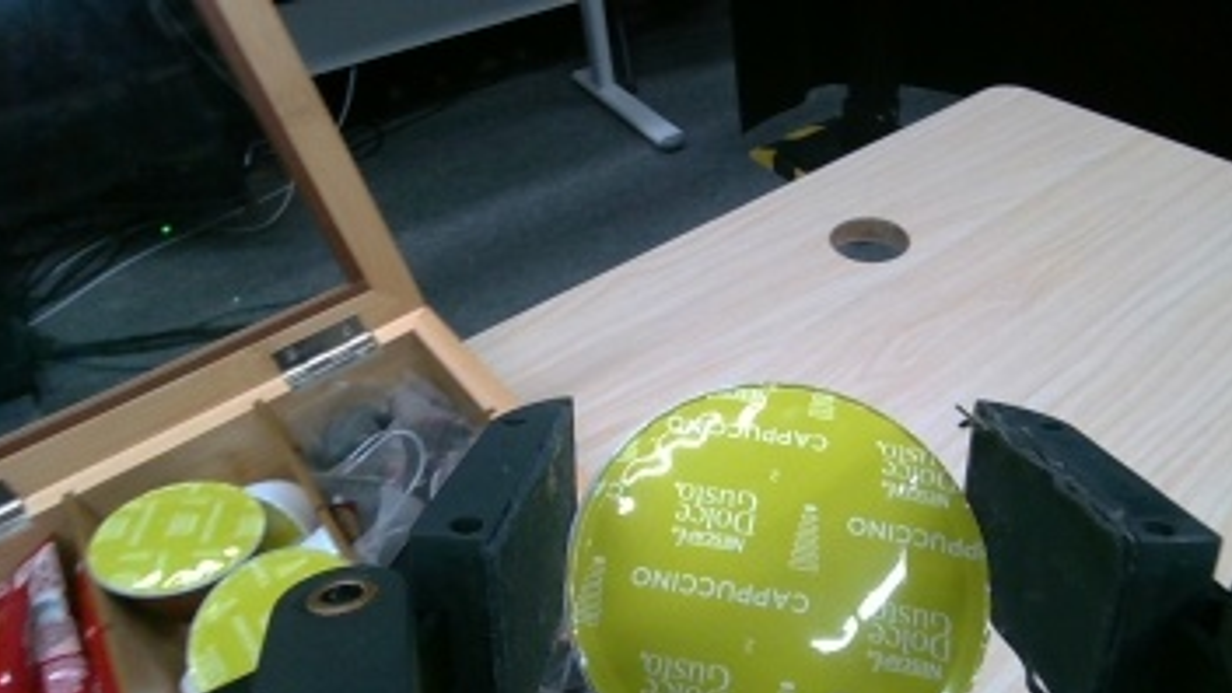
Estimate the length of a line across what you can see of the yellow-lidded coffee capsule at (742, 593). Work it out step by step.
Real size ≈ 4.9 cm
Edge pixels: (572, 593), (988, 593)
Size in pixels = 988 - 572 = 416 px
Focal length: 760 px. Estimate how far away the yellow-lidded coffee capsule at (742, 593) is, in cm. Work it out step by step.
Depth = focal length * real size / size in pixels = 760 * 4.9 / 416 = 9.0 cm
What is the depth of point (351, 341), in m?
0.325
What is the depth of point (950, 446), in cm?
36.4
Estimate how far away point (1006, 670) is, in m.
0.287
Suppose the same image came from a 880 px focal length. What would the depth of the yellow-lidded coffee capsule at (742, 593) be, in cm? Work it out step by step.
Depth = focal length * real size / size in pixels = 880 * 4.9 / 416 = 10.4 cm
